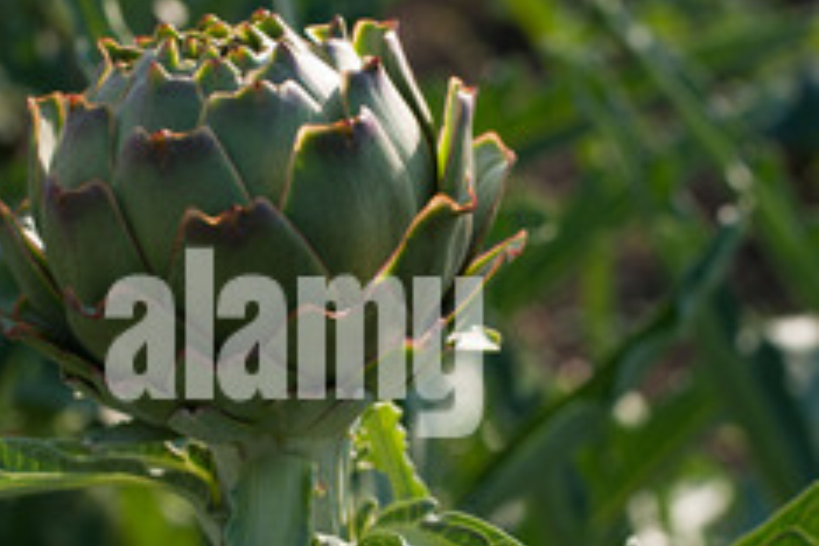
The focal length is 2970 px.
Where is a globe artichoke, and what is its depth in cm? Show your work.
Position in the image: (239, 201)
Edge pixels: (15, 278), (491, 138)
Size in pixels = √((491 − 15)² + (278 − 138)²) = 496 px
Physical size ≈ 8.9 cm
Distance from the camera = focal length × physical size ÷ size in pixels = 2970 × 8.9 ÷ 496 = 53.3 cm
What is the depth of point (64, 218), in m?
0.530
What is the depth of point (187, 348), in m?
0.533
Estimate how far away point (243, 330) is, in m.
0.532
